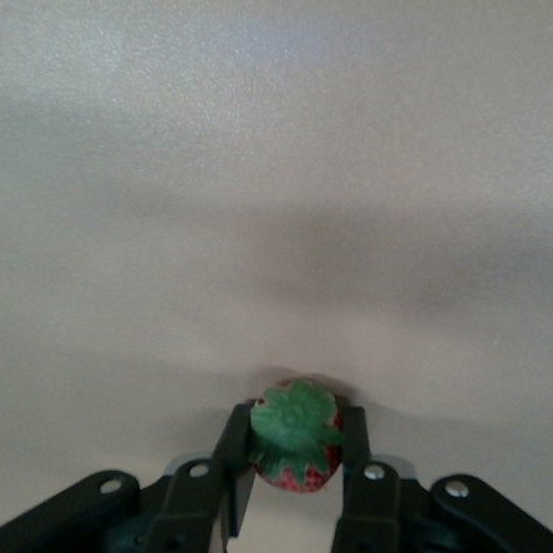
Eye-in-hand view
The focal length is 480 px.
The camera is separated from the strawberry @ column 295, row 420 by 13.7cm.
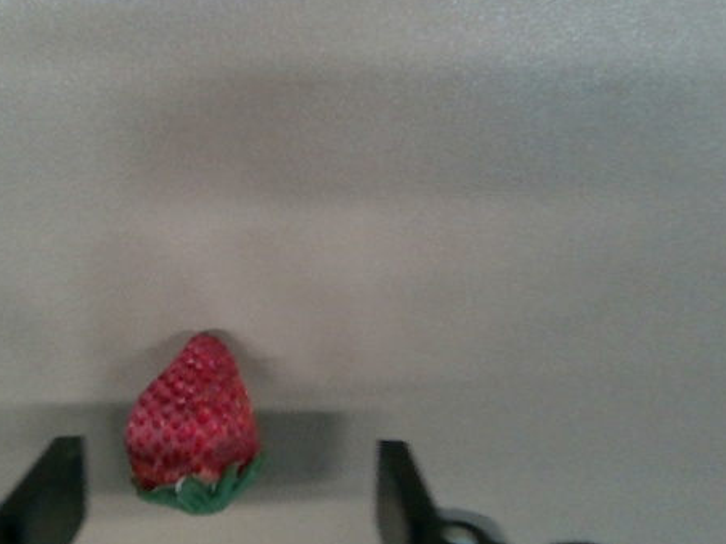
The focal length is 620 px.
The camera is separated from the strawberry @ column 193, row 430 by 13.8cm.
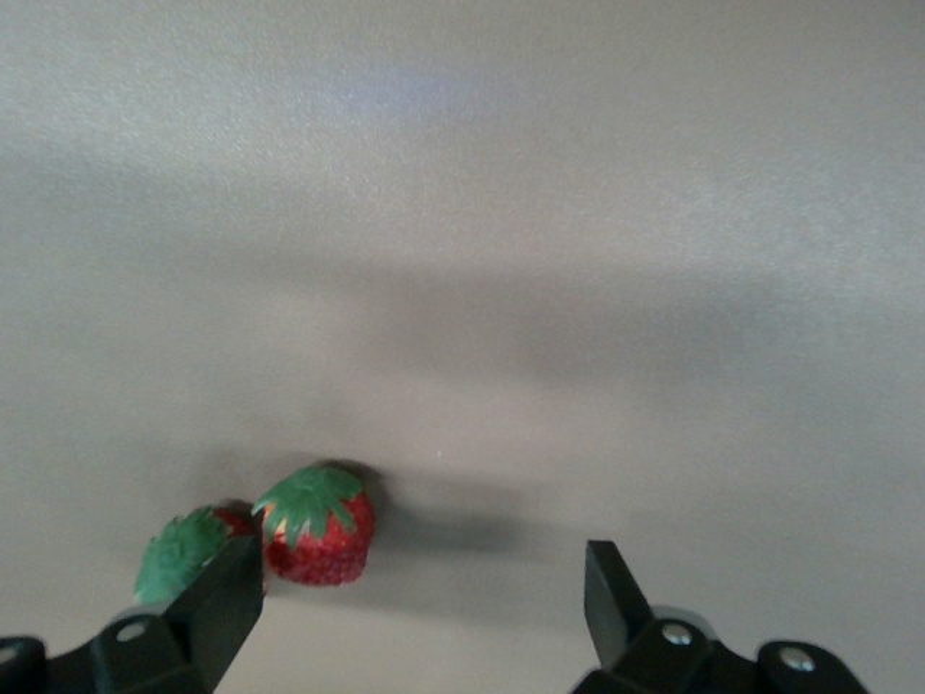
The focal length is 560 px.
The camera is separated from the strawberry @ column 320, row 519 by 14.5cm.
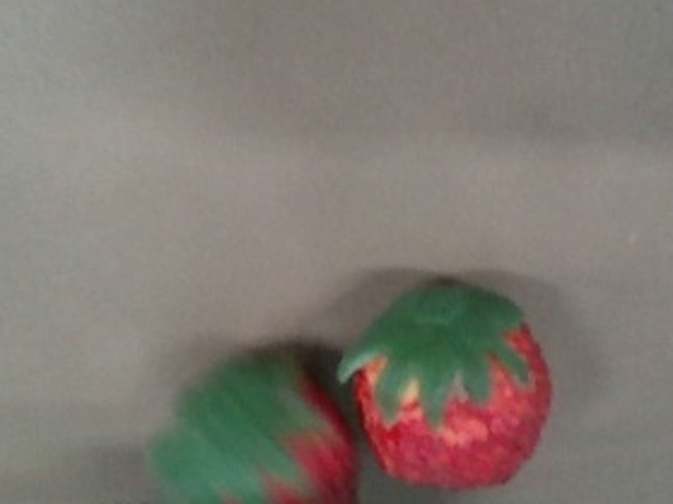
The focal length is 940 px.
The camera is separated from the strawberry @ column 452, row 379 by 13.7cm.
